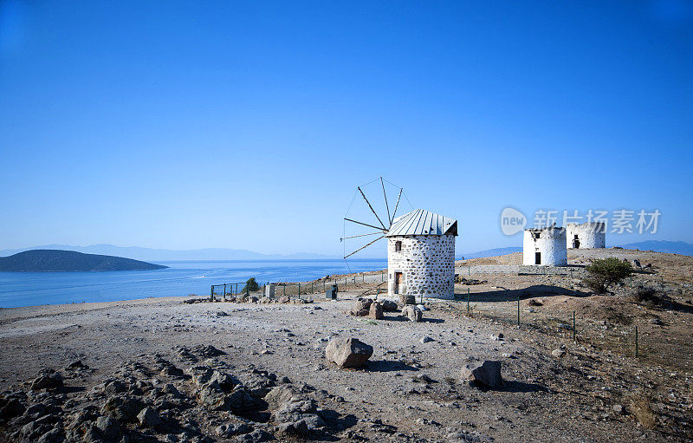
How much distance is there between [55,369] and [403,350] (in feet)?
31.5

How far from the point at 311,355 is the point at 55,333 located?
10350mm

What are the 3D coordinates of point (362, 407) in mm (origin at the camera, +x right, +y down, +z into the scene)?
(338, 3914, 8062)

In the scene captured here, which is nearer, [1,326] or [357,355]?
[357,355]

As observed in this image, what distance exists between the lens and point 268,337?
544 inches

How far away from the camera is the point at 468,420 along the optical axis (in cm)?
764

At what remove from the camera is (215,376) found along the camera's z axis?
27.9 ft

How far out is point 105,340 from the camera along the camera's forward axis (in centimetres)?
1302

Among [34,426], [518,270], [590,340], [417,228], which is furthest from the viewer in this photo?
[518,270]

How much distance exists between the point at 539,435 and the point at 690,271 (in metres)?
48.4

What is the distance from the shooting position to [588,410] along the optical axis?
29.5 feet

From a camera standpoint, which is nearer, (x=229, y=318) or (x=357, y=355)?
(x=357, y=355)

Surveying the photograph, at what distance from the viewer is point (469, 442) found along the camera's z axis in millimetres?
6637

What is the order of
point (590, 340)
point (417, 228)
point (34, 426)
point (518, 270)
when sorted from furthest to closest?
point (518, 270) → point (417, 228) → point (590, 340) → point (34, 426)

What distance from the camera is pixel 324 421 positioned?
282 inches

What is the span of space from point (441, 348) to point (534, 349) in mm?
3443

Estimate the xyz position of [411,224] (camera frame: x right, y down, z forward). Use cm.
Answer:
(454, 24, 2648)

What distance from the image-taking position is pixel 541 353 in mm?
13211

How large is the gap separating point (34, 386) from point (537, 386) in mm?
11896

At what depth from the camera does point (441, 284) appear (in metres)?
25.5

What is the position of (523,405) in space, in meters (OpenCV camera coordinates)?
(4.11, 4.26, 8.85)

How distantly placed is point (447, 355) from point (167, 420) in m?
8.40

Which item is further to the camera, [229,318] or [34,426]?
[229,318]
